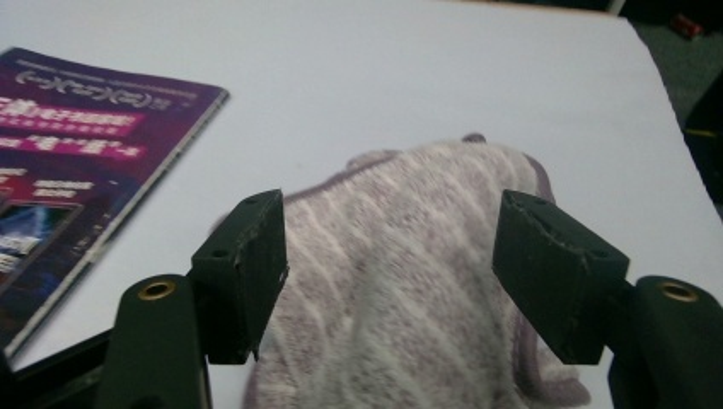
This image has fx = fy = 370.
lens-to-surface at [157, 132] distance: 234 mm
lens-to-surface at [135, 220] distance: 199 mm
lens-to-surface at [225, 43] distance: 318 mm
lens-to-surface at [98, 94] distance: 260 mm
lens-to-surface at [212, 188] distance: 213 mm
